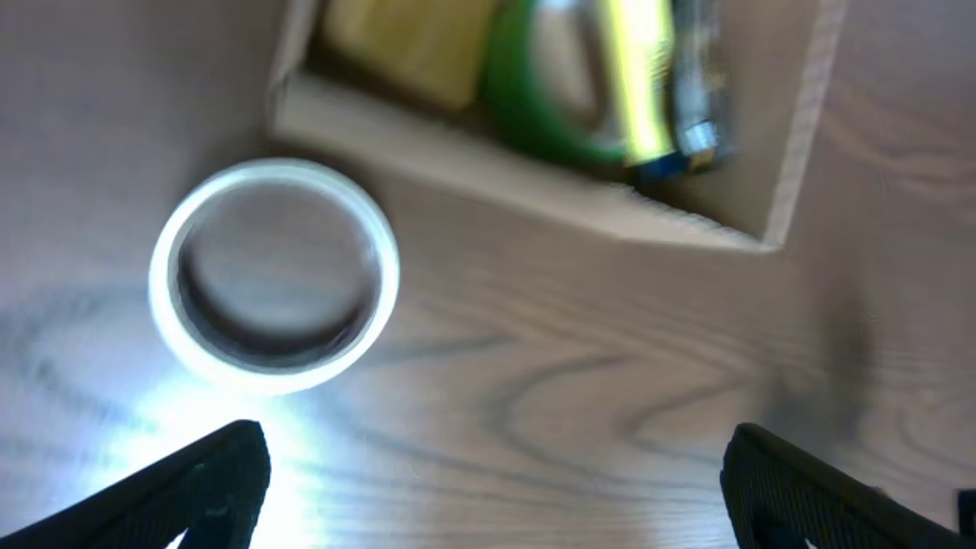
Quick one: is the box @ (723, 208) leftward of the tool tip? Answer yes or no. No
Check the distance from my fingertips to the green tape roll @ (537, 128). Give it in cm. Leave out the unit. 16
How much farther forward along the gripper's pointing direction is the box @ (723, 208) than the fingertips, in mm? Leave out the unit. 135
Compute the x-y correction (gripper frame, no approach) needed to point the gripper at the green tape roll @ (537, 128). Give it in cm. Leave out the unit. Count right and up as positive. [2, 3]
